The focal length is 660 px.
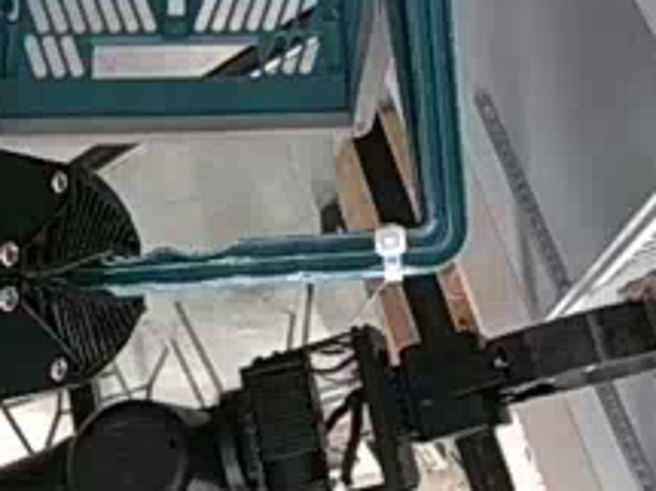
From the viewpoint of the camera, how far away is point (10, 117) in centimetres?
33.2

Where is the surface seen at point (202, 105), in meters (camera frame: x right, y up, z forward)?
(-0.065, 0.073, 0.351)

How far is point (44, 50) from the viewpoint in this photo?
346 millimetres

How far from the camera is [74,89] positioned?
0.34 metres

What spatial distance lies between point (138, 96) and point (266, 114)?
6.6cm

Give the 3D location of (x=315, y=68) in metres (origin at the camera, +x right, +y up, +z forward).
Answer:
(-0.006, 0.098, 0.371)

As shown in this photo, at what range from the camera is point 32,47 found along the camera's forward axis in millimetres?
346

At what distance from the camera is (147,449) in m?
0.38

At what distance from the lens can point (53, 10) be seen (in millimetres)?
346

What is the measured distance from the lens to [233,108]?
35.5 centimetres

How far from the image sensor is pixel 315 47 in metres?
0.37

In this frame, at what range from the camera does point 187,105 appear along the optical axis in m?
0.35

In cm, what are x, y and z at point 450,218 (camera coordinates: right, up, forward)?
(3.8, 0.8, 20.6)
